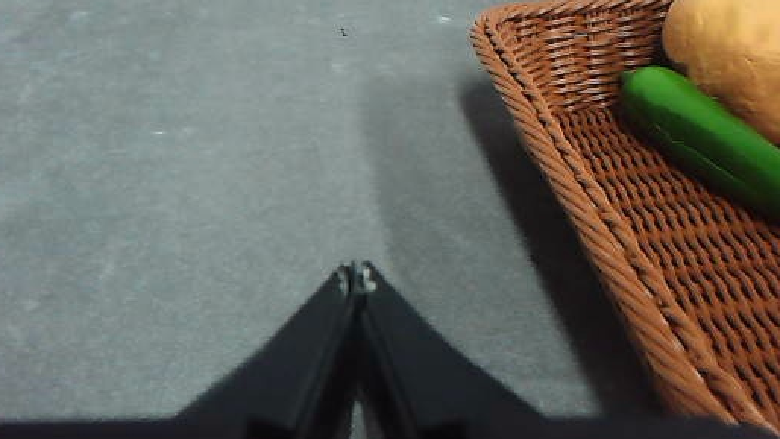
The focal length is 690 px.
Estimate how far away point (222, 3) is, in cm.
56.3
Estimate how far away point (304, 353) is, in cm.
9.4
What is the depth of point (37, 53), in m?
0.497
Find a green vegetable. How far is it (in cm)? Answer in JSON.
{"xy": [726, 148], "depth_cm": 30.4}
